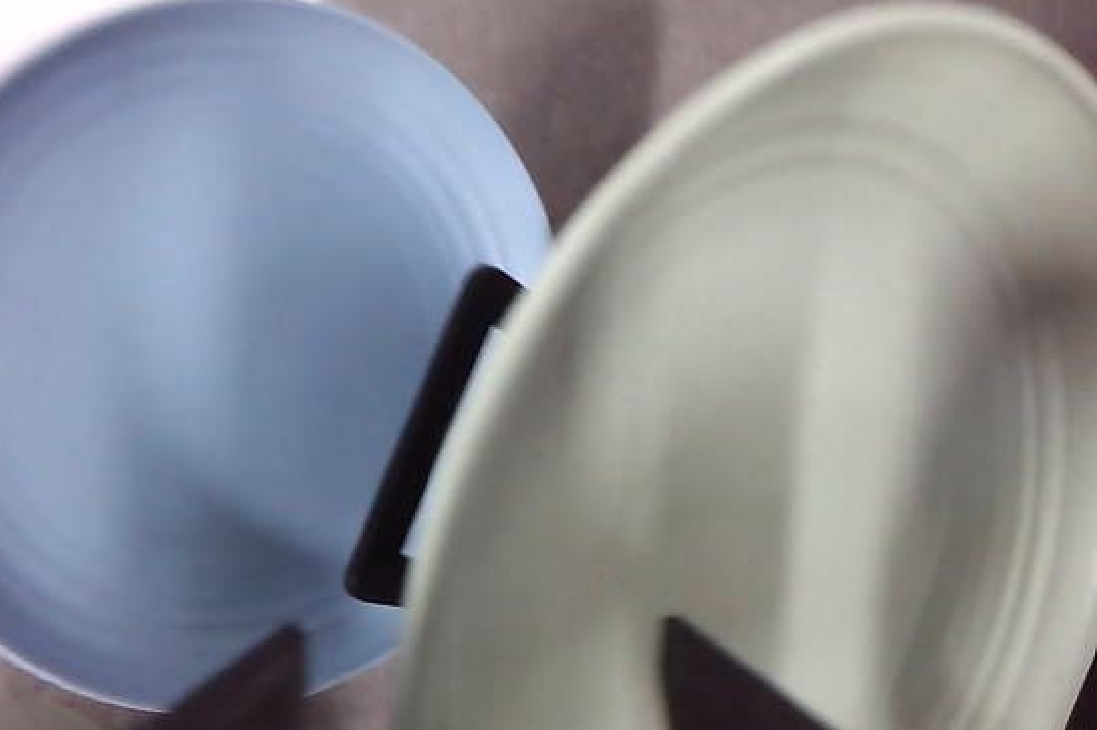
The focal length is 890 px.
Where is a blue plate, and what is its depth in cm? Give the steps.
Location: (173, 270)
Endpoints: (51, 679), (309, 4)
Size in pixels = √((309 − 51)² + (679 − 4)²) = 723 px
Real size ≈ 18.9 cm
Depth = focal length × real size ÷ size in pixels = 890 × 18.9 ÷ 723 = 23.3 cm
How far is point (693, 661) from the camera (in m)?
0.11
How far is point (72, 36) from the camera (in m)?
0.21
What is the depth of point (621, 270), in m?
0.12
